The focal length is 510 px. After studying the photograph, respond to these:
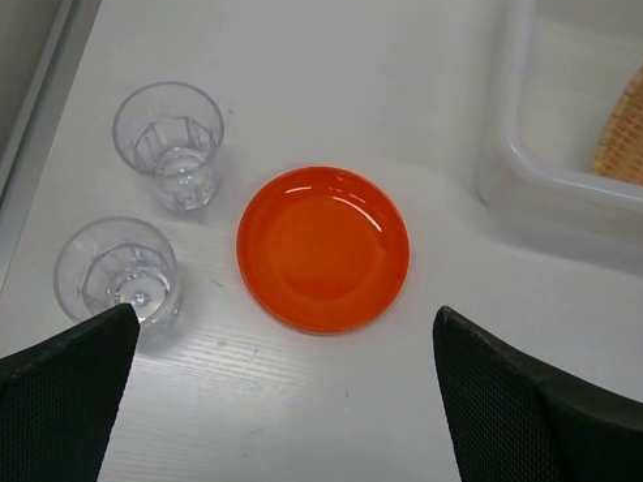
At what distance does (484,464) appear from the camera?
105mm

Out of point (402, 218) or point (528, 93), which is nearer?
point (402, 218)

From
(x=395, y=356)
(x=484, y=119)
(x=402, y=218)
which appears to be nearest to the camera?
(x=395, y=356)

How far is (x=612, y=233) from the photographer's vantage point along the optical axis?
0.50 meters

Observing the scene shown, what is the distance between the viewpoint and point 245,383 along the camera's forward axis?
0.42 meters

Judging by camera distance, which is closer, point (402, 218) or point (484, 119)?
point (402, 218)

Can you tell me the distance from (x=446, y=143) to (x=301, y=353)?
24.9cm

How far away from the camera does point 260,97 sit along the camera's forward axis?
50.0 cm

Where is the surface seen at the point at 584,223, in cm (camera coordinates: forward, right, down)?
(49.1, 24.8, -1.6)

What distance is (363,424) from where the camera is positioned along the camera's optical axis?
0.42 metres

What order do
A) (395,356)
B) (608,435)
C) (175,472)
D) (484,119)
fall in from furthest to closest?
(484,119)
(395,356)
(175,472)
(608,435)

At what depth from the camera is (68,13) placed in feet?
1.70

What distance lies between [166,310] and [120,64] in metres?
0.25

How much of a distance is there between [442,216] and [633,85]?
212mm

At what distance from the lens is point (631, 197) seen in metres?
0.37

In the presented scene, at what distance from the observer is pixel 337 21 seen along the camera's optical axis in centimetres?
53.9

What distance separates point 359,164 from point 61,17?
0.34 metres

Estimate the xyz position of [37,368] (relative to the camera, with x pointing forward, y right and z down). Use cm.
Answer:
(9.3, -5.3, 2.4)

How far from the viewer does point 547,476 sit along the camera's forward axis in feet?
0.26

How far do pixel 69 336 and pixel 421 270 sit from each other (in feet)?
1.26

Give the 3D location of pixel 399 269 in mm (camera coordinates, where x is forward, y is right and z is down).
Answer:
(455, 69, 25)

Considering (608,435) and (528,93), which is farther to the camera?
(528,93)

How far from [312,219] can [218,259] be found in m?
0.09
